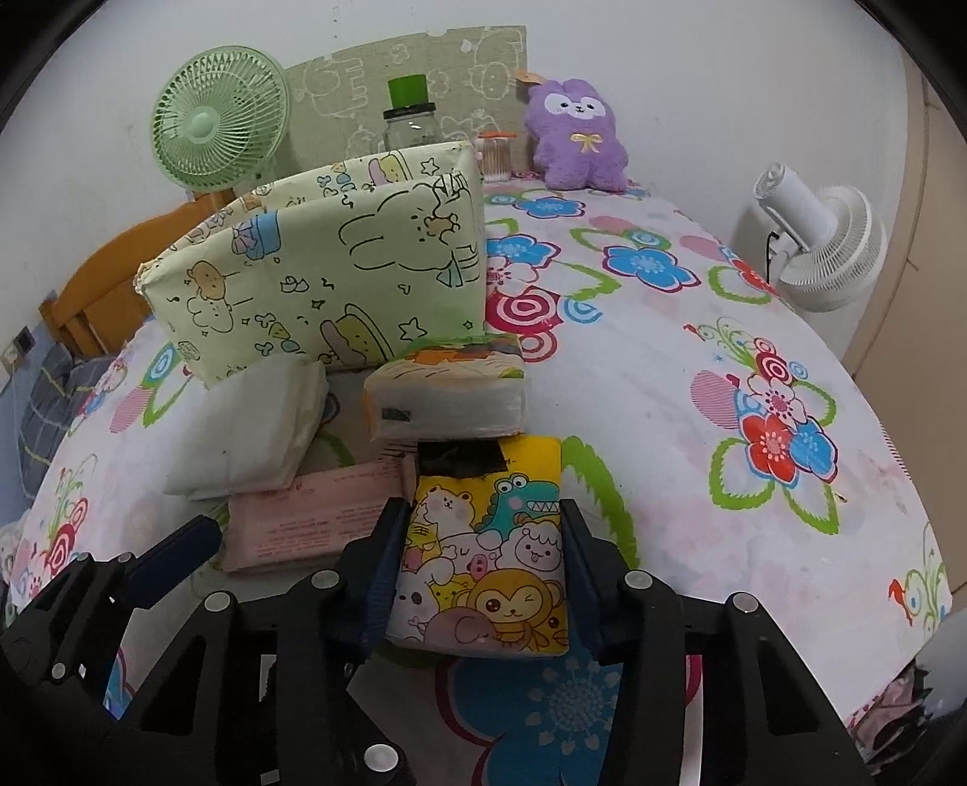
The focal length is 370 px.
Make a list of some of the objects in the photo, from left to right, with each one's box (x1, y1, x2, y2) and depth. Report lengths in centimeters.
1. light green cartoon storage box: [135, 142, 486, 385]; 14.7 cm
2. pink tissue pack: [222, 457, 415, 571]; 12.8 cm
3. glass jar: [384, 102, 443, 151]; 36.9 cm
4. purple plush toy: [525, 79, 628, 192]; 38.9 cm

